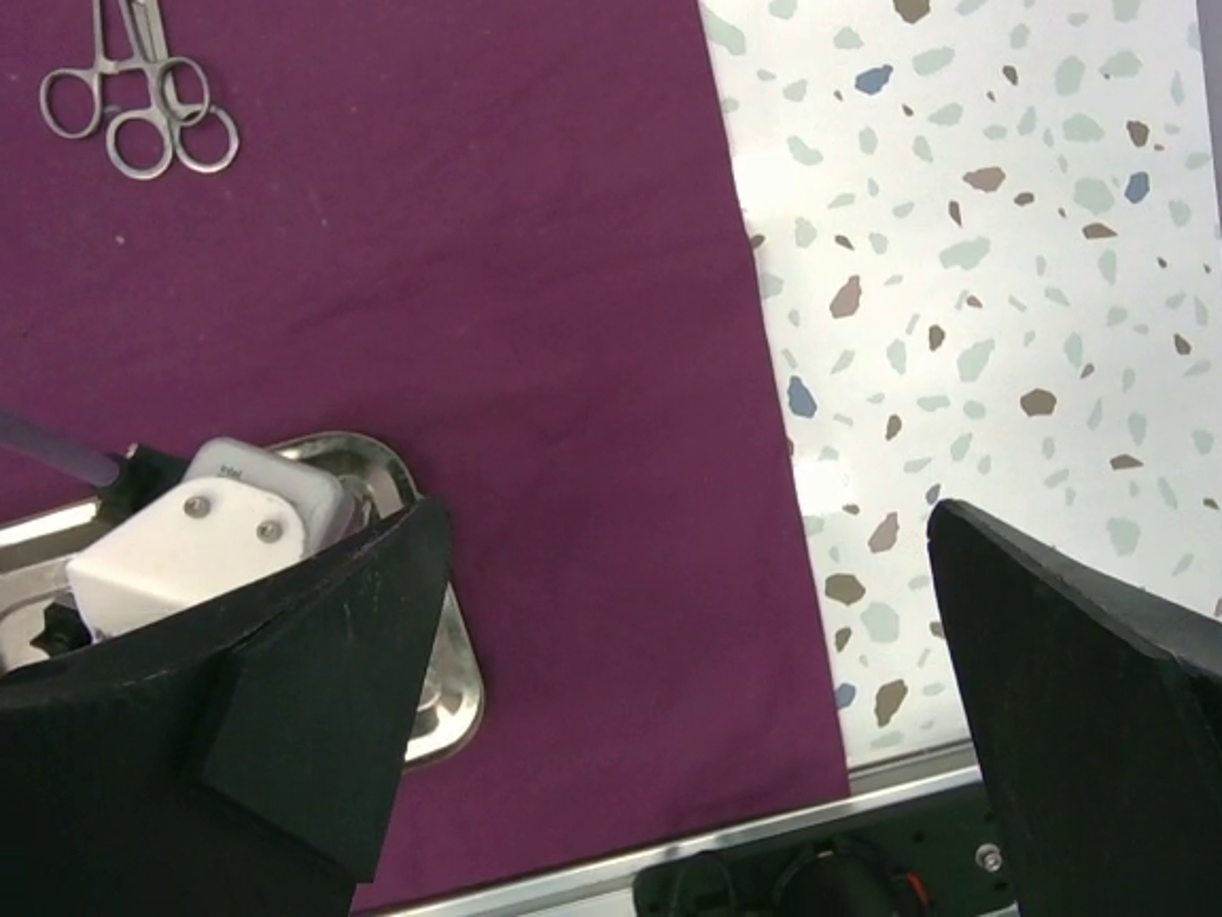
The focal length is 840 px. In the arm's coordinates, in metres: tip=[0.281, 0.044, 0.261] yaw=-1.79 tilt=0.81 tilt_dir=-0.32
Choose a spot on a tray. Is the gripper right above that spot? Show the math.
Tray: at (39, 544)
Spot straight below the gripper: (636, 422)
Gap right in the picture ≈ -0.267 m
Gap up in the picture ≈ -0.052 m
Picture right, in the arm's axes = (cos(yaw), sin(yaw)) = (cos(-1.79), sin(-1.79)) = (-0.217, -0.976)
Picture up, in the arm's axes = (-sin(yaw), cos(yaw)) = (0.976, -0.217)
Move = gap right × picture right + gap up × picture up = -0.267 × (-0.217, -0.976) + (-0.052) × (0.976, -0.217) = (0.007, 0.272) m
Target = tip + move = (0.281, 0.044) + (0.007, 0.272) = (0.288, 0.316) m
Length of the move = √(0.007² + 0.272²) = 0.272 m
Lined up (within 0.02 m)? 0.272 ≥ 0.02, so no
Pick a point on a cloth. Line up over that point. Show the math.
Cloth: at (469, 249)
Spot straight below the gripper: (636, 422)
Gap right in the picture ≈ -0.075 m
Gap up in the picture ≈ 0.080 m
Picture right, in the arm's axes = (cos(yaw), sin(yaw)) = (cos(-1.79), sin(-1.79)) = (-0.217, -0.976)
Picture up, in the arm's axes = (-sin(yaw), cos(yaw)) = (0.976, -0.217)
Move = gap right × picture right + gap up × picture up = -0.075 × (-0.217, -0.976) + 0.080 × (0.976, -0.217) = (0.094, 0.056) m
Target = tip + move = (0.281, 0.044) + (0.094, 0.056) = (0.375, 0.100) m
Length of the move = √(0.094² + 0.056²) = 0.109 m
Lined up already (within 0.02 m)? 0.109 ≥ 0.02, so no
